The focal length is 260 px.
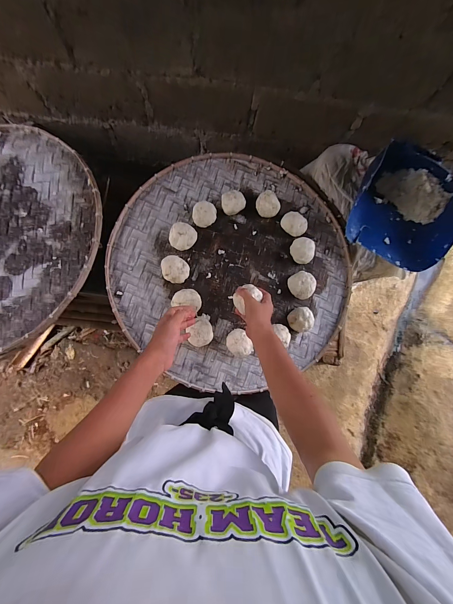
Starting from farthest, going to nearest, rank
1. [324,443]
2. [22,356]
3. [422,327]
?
[422,327]
[22,356]
[324,443]

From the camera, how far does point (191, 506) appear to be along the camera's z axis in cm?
22.6

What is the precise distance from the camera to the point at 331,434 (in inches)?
15.20

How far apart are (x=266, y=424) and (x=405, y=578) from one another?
0.453 m

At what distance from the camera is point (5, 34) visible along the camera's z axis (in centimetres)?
60.9

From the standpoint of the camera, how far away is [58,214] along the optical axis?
0.747 m

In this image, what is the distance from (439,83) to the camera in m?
0.646

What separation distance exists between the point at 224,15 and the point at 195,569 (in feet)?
2.881

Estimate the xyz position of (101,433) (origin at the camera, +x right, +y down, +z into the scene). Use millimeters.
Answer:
(-188, 198, 392)

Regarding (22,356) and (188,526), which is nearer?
(188,526)

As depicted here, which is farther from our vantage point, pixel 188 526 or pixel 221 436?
pixel 221 436

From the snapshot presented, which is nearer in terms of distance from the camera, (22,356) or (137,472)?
(137,472)

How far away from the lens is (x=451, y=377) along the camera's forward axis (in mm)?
1386

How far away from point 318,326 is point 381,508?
560 mm

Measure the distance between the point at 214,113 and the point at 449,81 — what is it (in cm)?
61.0

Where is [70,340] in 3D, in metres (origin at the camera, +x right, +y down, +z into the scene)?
(-0.777, 0.191, 1.296)

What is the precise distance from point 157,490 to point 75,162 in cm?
88.7

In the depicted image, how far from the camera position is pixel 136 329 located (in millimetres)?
720

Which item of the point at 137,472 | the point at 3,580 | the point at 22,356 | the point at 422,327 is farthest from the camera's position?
the point at 422,327

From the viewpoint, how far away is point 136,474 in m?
0.255

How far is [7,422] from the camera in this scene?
3.931ft

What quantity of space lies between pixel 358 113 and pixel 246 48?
1.199 feet

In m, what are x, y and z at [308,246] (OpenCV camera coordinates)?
(0.238, -0.161, 0.758)
